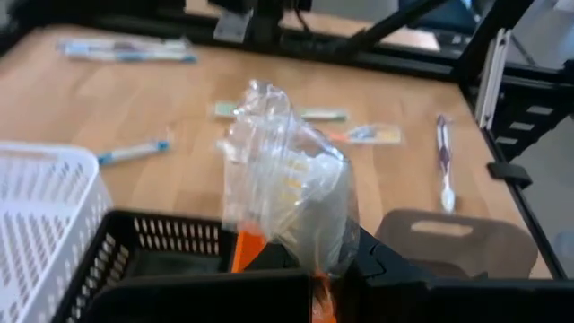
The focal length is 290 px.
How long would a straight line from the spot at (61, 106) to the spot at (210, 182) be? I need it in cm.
About 22.7 cm
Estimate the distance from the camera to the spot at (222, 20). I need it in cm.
About 50.0 cm
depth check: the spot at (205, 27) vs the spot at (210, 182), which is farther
The spot at (205, 27)
